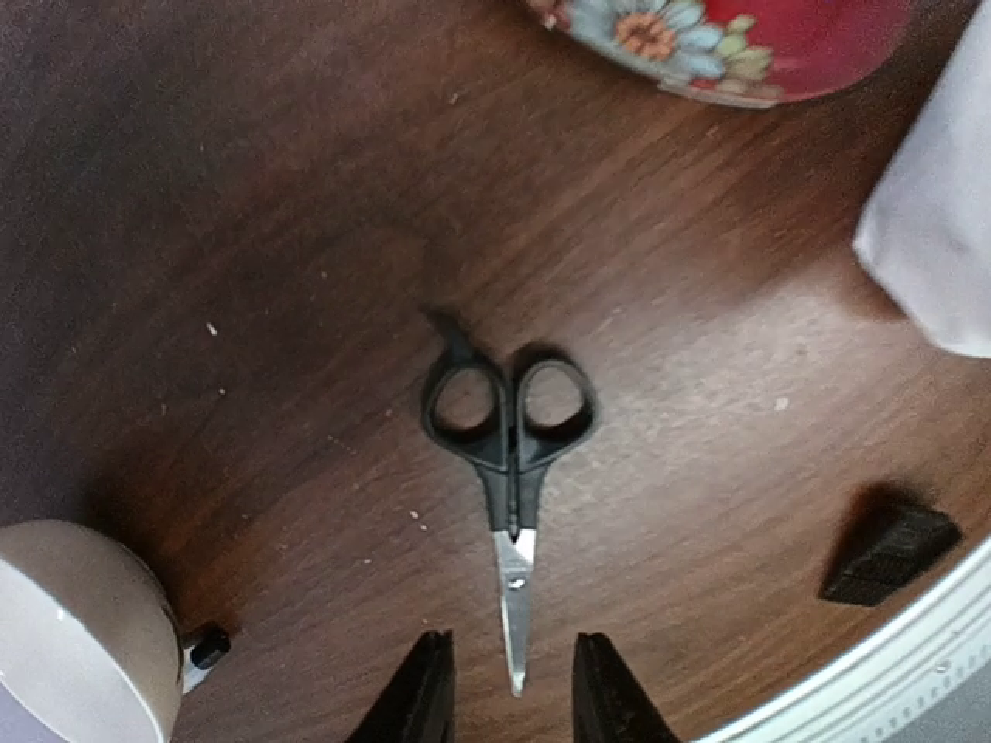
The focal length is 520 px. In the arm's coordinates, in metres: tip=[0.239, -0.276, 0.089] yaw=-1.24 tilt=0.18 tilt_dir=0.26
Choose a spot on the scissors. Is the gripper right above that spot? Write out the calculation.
Scissors: at (511, 449)
Spot straight below the gripper: (513, 493)
Error right in the image: about -0.001 m
Error up in the image: about 0.014 m
Image right, in the arm's axes = (cos(yaw), sin(yaw)) = (cos(-1.24), sin(-1.24)) = (0.325, -0.946)
Image up, in the arm's axes = (-sin(yaw), cos(yaw)) = (0.946, 0.325)
Move = error right * image right + error up * image up = -0.001 * (0.325, -0.946) + 0.014 * (0.946, 0.325) = (0.013, 0.005) m
Goal = tip + move = (0.239, -0.276) + (0.013, 0.005) = (0.252, -0.271) m
Length of the move = sqrt(0.013^2 + 0.005^2) = 0.014 m
Lined up (within 0.02 m)? 0.014 < 0.02, so yes
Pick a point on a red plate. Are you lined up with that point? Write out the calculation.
Red plate: at (734, 53)
Spot straight below the gripper: (513, 493)
Error right in the image: about 0.065 m
Error up in the image: about 0.138 m
Image right, in the arm's axes = (cos(yaw), sin(yaw)) = (cos(-1.24), sin(-1.24)) = (0.325, -0.946)
Image up, in the arm's axes = (-sin(yaw), cos(yaw)) = (0.946, 0.325)
Move = error right * image right + error up * image up = 0.065 * (0.325, -0.946) + 0.138 * (0.946, 0.325) = (0.152, -0.017) m
Goal = tip + move = (0.239, -0.276) + (0.152, -0.017) = (0.391, -0.293) m
Length of the move = sqrt(0.152^2 + (-0.017)^2) = 0.153 m
Lined up (within 0.02 m)? 0.153 >= 0.02, so no
